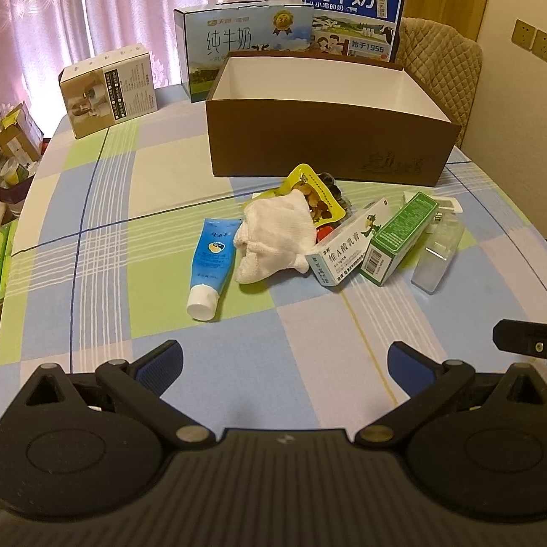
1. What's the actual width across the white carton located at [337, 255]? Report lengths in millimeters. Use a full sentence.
The real-world width of the white carton located at [337, 255] is close to 39 millimetres.
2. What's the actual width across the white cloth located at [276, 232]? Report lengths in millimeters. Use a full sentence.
The real-world width of the white cloth located at [276, 232] is close to 85 millimetres.
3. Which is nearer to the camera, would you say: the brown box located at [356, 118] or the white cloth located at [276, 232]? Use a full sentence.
For the brown box located at [356, 118] versus the white cloth located at [276, 232], closer to the camera is the white cloth.
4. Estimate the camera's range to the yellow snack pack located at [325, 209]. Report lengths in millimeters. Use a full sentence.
In camera coordinates, the yellow snack pack located at [325, 209] has a depth of 349 millimetres.
